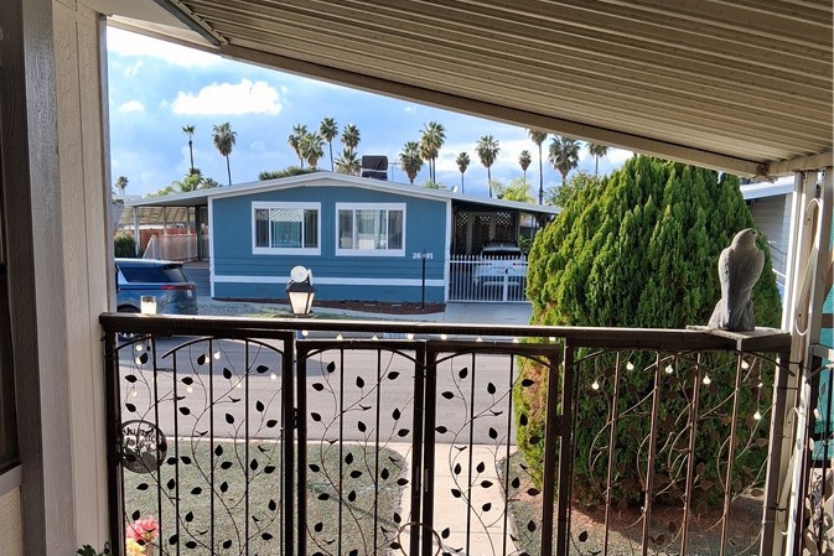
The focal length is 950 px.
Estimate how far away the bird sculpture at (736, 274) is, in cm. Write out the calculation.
Edge pixels: (746, 229), (730, 332)
Real size ≈ 31.7 cm
Apparent size = √((746 - 730)² + (332 - 229)²) = 104 px
Depth = focal length · real size / apparent size = 950 · 31.7 / 104 = 289.6 cm
